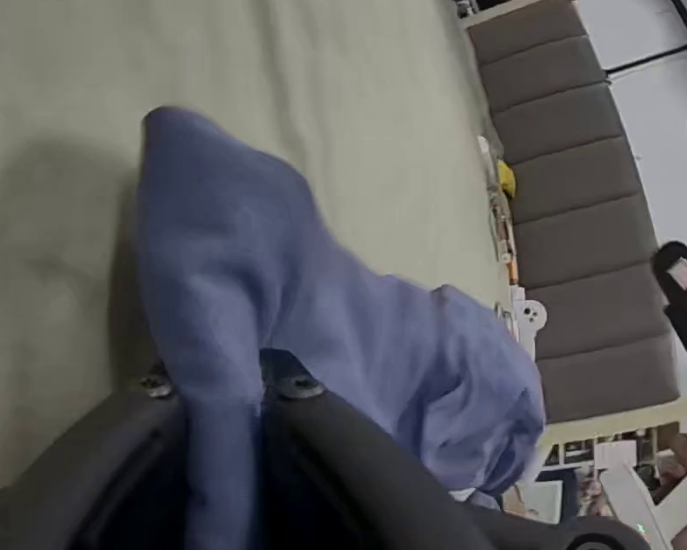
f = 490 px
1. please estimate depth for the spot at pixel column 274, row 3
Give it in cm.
23.5 centimetres
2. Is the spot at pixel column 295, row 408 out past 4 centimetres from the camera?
Yes
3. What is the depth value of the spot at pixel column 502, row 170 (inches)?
44.0 inches
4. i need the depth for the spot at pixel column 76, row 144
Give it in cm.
11.5 centimetres
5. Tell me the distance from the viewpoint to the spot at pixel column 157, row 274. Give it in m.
0.102 metres
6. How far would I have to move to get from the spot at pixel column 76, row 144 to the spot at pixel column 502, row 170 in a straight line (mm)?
1116 millimetres
